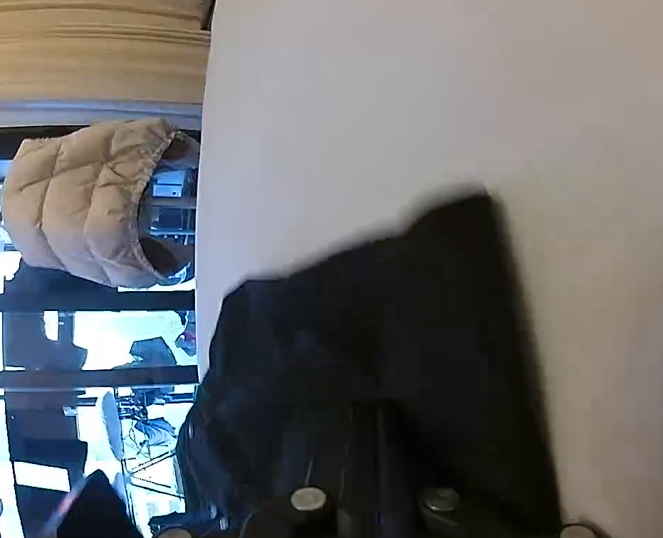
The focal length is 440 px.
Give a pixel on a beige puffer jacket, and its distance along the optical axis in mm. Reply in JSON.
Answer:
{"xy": [88, 204], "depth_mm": 1081}

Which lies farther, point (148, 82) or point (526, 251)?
point (148, 82)

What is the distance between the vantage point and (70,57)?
1.341 m

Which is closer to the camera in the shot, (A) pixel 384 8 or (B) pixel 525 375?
(B) pixel 525 375

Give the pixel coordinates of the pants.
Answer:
[416,319]

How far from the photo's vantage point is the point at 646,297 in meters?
0.069

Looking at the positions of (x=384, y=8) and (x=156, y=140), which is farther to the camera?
(x=156, y=140)

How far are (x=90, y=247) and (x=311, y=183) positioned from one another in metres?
1.109

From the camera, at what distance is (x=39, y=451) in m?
2.146

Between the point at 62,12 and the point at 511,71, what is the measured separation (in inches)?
80.92

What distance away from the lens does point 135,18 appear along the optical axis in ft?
4.888

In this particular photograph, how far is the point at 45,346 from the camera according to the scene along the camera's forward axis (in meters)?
2.229

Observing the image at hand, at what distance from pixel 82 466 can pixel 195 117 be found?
2.198m

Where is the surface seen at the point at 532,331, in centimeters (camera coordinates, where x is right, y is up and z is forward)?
(4.8, -1.5, 9.7)

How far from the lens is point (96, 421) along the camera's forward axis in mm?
2351

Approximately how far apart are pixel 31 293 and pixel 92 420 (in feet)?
4.726

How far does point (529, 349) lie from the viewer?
97 millimetres

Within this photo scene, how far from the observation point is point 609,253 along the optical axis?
7.8 cm

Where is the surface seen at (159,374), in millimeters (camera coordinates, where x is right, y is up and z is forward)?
(-600, -353, 1390)
